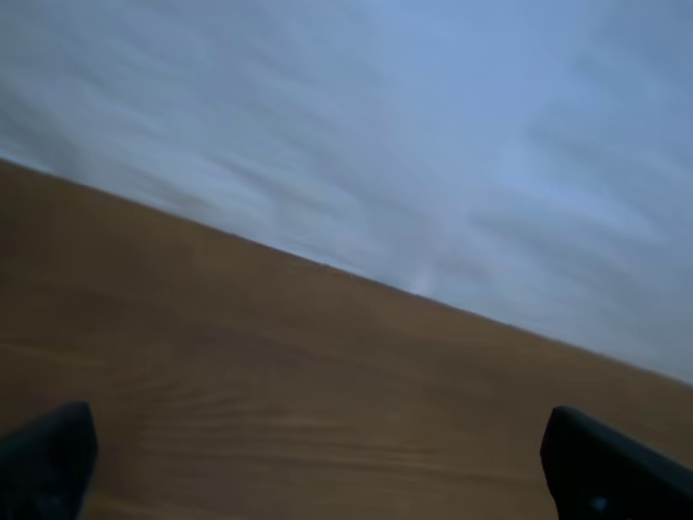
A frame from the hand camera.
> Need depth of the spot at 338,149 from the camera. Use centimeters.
It's roughly 60.8 centimetres from the lens.
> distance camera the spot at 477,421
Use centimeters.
About 61.1 centimetres from the camera.
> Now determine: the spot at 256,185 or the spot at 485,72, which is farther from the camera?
The spot at 256,185 is the farther one.
